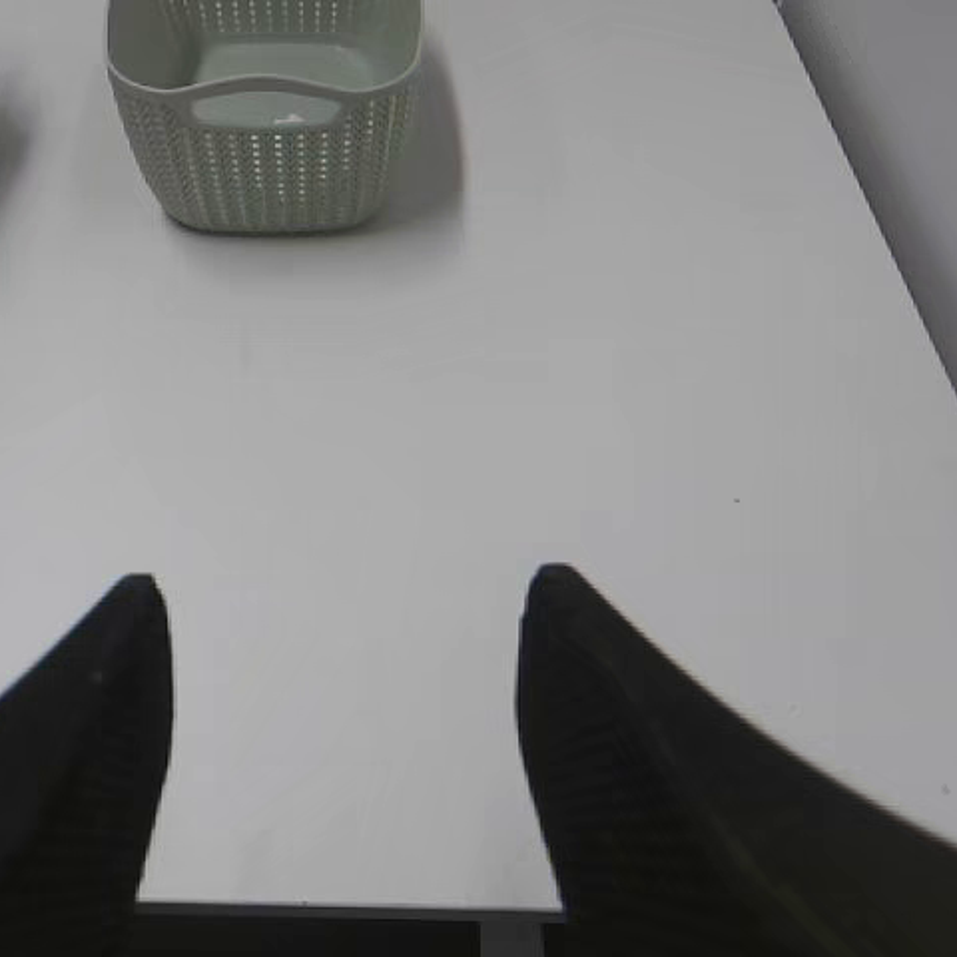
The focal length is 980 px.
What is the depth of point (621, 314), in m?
0.456
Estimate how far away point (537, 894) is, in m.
0.301
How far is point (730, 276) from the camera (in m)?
0.472
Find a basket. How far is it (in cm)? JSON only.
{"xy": [218, 88], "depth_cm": 42.7}
